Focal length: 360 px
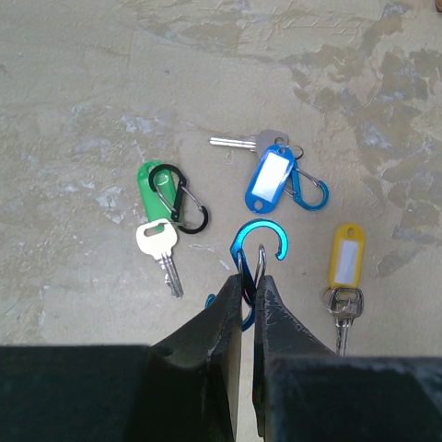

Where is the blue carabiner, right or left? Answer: right
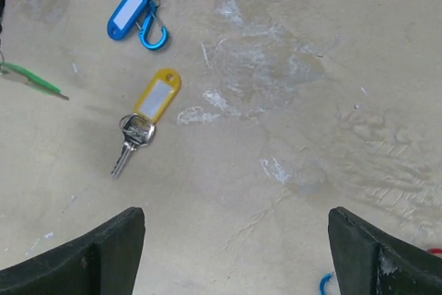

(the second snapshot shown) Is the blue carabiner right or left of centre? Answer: left
